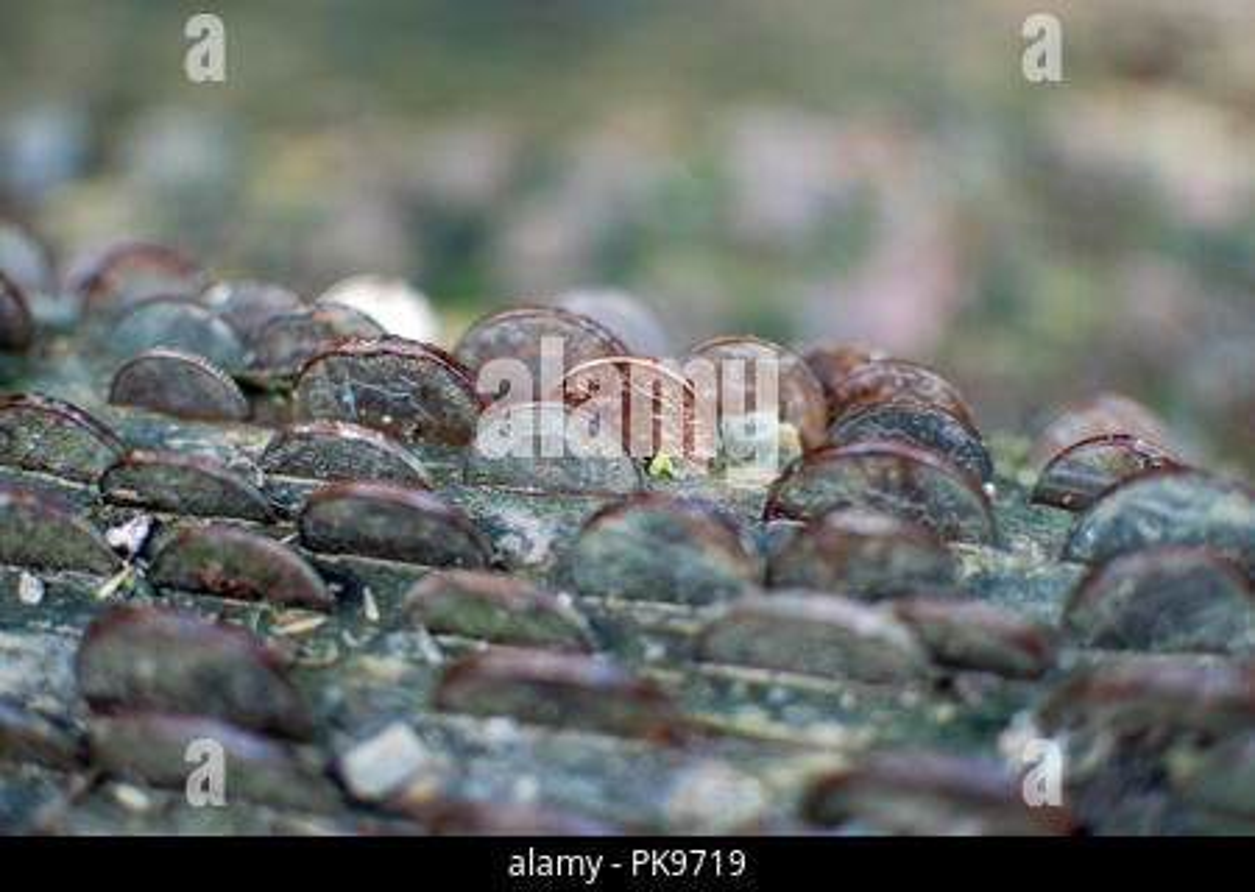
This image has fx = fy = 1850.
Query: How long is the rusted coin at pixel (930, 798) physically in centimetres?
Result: 2 cm
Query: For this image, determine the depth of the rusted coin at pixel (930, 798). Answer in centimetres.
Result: 16 cm
